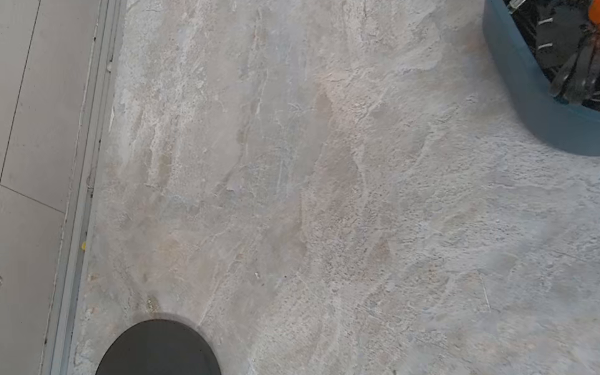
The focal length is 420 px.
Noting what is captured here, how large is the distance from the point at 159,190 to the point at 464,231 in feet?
0.805

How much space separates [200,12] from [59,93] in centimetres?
18.2

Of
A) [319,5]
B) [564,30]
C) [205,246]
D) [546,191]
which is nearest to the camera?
[564,30]

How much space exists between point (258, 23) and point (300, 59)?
0.060 meters

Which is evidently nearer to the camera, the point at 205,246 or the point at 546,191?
the point at 546,191

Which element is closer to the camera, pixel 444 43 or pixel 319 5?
pixel 444 43

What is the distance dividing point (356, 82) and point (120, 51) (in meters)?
0.256

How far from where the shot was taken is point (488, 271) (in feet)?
0.965

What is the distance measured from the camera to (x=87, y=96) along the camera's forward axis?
465mm

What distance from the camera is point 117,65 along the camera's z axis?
0.425 metres

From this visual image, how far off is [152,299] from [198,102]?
0.567 feet

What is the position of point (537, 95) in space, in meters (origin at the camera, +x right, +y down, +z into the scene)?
(0.133, -0.049, 0.268)

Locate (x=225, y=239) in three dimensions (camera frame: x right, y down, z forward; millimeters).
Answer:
(-64, 41, 337)

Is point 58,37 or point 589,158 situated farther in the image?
point 58,37

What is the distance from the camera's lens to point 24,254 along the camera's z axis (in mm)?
374

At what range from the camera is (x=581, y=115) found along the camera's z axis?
0.829ft

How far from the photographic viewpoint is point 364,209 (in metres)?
0.323

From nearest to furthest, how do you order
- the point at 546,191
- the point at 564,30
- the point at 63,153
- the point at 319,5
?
the point at 564,30 → the point at 546,191 → the point at 319,5 → the point at 63,153

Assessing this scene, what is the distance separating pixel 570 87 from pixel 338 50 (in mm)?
175

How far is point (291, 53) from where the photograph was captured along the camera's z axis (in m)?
0.380

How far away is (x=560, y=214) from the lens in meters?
0.297

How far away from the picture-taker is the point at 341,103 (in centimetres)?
35.4

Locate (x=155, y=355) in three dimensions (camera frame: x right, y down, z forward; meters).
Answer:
(-0.110, 0.119, 0.300)
